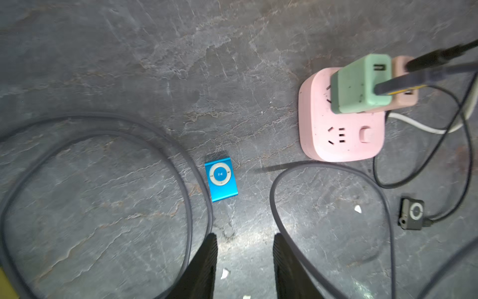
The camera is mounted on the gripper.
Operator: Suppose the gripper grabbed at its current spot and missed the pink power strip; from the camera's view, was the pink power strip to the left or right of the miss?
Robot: right
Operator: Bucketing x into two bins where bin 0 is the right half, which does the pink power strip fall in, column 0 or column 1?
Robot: column 0
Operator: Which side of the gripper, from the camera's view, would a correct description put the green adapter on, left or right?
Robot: right
